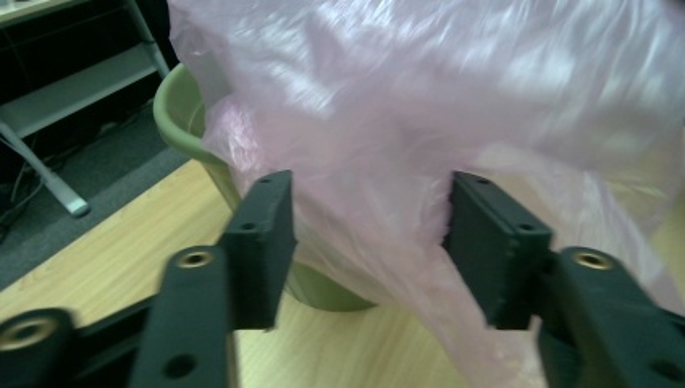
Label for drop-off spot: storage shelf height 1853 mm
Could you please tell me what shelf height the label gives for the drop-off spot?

1853 mm

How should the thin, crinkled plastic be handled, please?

Gently, to avoid tearing it

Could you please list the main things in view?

Plastic bag, green bin, wooden surface, gripper

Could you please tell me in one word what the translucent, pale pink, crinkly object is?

Bag

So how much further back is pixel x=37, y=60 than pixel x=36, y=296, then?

119.1 cm

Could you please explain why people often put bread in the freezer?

Freezing bread slows spoilage so it keeps for longer.

